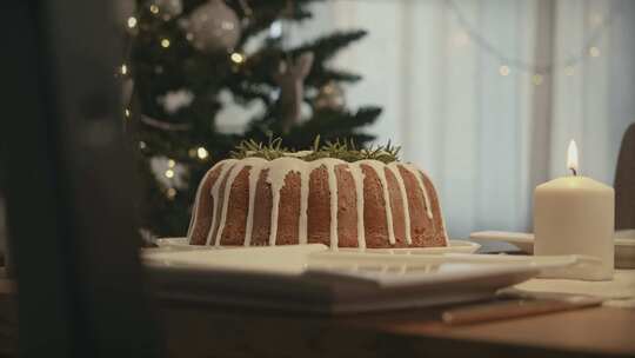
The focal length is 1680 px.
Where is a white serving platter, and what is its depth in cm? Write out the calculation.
Pixel: (335, 276)
Edge pixels: (152, 276), (575, 262)
Size in pixels = √((575 − 152)² + (276 − 262)²) = 423 px
Actual size ≈ 28.3 cm
Distance from the camera = focal length × actual size ÷ size in pixels = 1680 × 28.3 ÷ 423 = 112.4 cm
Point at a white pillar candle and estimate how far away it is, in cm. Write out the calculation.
Pixel: (575, 218)
Edge pixels: (569, 144), (599, 279)
Size in pixels = √((599 − 569)² + (279 − 144)²) = 138 px
Actual size ≈ 12.0 cm
Distance from the camera = focal length × actual size ÷ size in pixels = 1680 × 12.0 ÷ 138 = 146.1 cm
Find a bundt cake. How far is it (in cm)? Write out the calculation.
Pixel: (318, 200)
Edge pixels: (195, 200), (438, 203)
Size in pixels = √((438 − 195)² + (203 − 200)²) = 243 px
Actual size ≈ 22.8 cm
Distance from the camera = focal length × actual size ÷ size in pixels = 1680 × 22.8 ÷ 243 = 157.6 cm
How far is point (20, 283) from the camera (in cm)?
92.0
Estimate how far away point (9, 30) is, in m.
0.902
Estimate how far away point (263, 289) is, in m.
1.097
